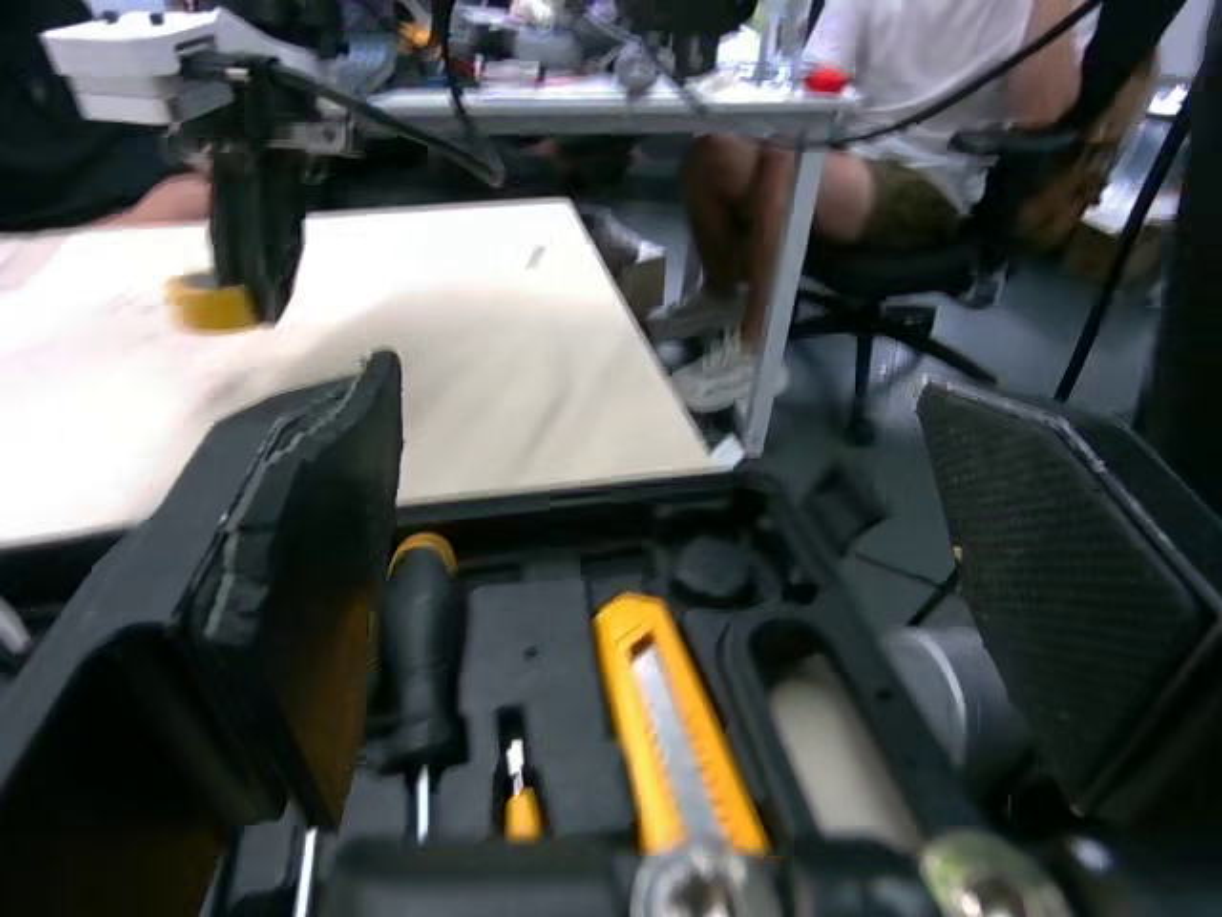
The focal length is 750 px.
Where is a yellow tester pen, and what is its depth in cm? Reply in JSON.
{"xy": [690, 791], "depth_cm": 19.2}
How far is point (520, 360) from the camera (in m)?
0.450
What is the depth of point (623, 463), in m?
0.362
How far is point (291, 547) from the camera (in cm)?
6.2
